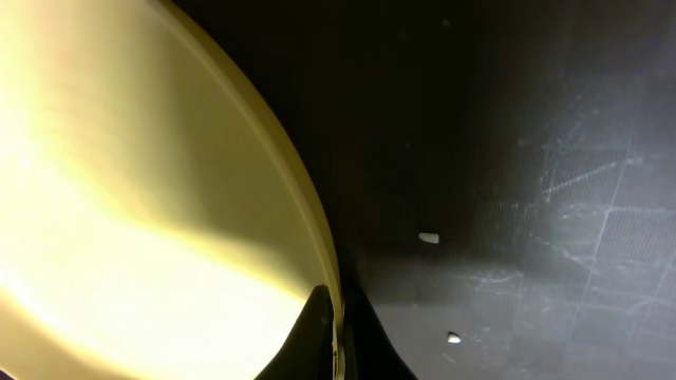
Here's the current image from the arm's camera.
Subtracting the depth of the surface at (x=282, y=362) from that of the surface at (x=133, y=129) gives 0.03 m.
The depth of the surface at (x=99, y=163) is 0.10 m.
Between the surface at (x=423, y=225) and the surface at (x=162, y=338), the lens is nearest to the surface at (x=423, y=225).
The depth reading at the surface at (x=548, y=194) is 0.07 m.
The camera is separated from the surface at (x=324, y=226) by 0.09 m.
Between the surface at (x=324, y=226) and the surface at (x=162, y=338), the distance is 0.09 m.
